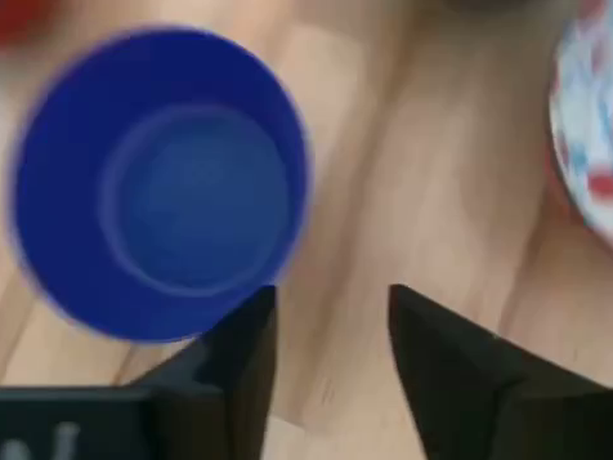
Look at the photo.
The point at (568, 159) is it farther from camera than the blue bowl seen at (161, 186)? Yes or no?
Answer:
no
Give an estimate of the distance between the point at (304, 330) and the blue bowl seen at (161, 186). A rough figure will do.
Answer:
0.10 metres
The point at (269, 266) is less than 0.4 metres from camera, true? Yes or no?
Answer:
yes
